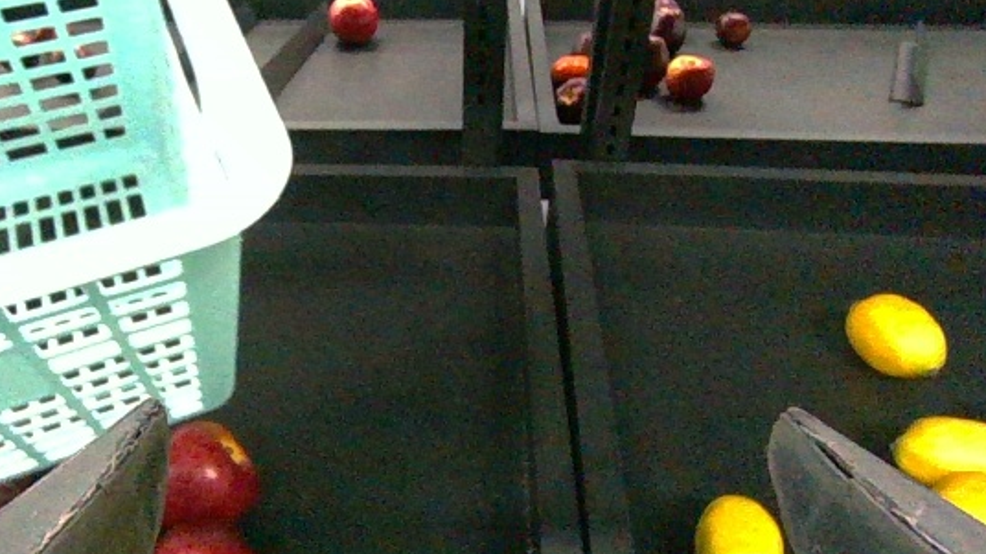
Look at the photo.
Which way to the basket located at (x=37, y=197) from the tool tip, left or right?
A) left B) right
A) left
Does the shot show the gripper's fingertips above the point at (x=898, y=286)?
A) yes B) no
B) no
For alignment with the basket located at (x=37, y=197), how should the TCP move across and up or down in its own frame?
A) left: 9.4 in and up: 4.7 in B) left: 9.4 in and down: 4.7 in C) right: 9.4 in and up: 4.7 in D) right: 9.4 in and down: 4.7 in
B) left: 9.4 in and down: 4.7 in
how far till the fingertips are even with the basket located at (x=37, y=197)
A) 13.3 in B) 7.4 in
A) 13.3 in
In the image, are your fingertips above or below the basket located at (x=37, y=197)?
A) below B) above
A) below
